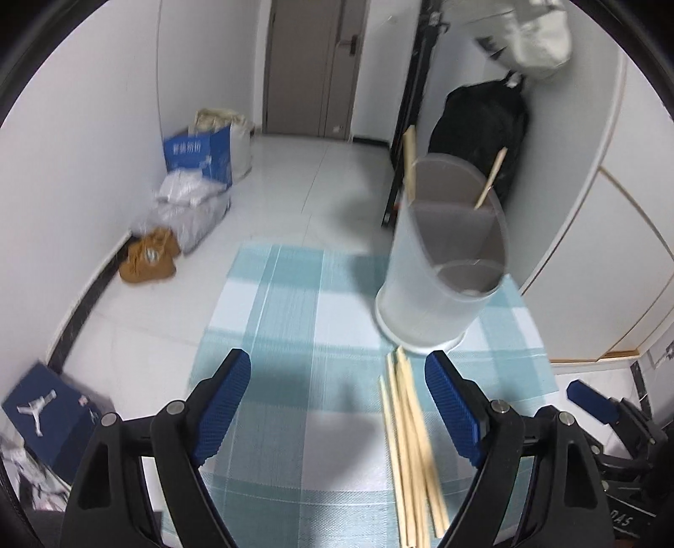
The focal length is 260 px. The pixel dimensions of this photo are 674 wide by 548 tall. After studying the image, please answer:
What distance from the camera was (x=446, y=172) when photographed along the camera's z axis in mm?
215

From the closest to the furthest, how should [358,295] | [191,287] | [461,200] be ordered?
1. [461,200]
2. [358,295]
3. [191,287]

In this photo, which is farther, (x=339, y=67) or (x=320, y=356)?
(x=339, y=67)

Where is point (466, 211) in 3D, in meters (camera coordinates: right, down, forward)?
(0.119, -0.070, 0.208)

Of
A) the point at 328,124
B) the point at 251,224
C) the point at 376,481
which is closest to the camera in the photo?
the point at 376,481

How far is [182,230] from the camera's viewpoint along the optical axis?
2.782 ft

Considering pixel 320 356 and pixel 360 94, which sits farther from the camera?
pixel 360 94

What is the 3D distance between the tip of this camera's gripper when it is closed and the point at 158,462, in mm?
99

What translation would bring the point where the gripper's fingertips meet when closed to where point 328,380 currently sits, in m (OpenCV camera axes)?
(-0.007, 0.052, 0.103)

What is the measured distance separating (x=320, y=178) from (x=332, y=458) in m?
1.547

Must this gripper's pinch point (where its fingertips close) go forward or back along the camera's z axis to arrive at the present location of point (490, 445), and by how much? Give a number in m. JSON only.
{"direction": "back", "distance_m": 0.075}

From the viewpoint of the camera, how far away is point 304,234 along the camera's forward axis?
42.42 inches

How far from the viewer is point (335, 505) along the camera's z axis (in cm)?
15.3

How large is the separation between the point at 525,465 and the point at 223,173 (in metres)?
1.496

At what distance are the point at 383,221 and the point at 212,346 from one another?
1.040m

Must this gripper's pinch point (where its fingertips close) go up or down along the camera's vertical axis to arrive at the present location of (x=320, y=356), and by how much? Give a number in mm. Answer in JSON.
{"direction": "down", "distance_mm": 33}

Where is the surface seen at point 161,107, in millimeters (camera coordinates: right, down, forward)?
(-830, -859, 799)

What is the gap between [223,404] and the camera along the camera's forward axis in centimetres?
8.0

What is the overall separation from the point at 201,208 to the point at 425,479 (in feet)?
3.680

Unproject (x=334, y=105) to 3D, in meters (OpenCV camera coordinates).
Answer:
(-0.018, -1.648, 1.925)

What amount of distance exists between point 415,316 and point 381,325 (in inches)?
2.15

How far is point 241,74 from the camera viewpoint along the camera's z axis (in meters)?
1.432

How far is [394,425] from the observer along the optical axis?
207 mm

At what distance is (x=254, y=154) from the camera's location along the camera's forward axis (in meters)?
1.729

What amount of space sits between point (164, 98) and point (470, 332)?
57.87 inches

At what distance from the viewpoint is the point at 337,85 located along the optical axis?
178.1 centimetres

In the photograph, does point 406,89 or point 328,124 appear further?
point 328,124
